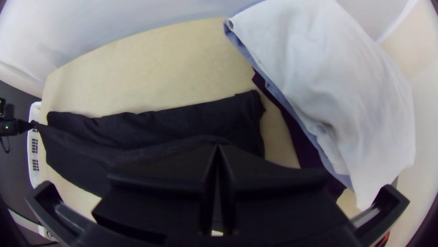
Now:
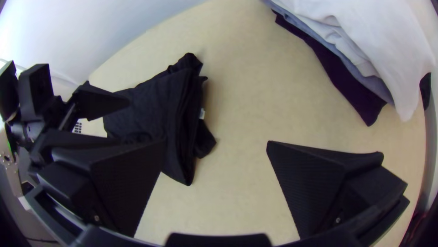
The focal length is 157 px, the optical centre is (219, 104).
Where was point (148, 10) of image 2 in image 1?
[110, 18]
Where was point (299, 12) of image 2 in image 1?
[289, 95]
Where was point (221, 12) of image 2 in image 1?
[189, 46]
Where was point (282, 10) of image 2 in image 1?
[266, 77]
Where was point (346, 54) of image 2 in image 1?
[326, 151]
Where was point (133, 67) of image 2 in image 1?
[86, 88]
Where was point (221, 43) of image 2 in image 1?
[181, 93]
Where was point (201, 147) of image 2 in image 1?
hidden
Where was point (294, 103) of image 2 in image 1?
hidden
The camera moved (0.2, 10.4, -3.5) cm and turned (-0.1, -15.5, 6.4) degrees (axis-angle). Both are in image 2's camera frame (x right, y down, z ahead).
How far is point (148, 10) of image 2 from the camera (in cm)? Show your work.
Match in image 1: (110, 18)
Lens distortion: too large to triangulate
Depth by eye ~ 41.9 cm
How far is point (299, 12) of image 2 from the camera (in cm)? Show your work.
Match in image 1: (289, 95)
Lens distortion: too large to triangulate
Depth by eye ~ 16.3 cm
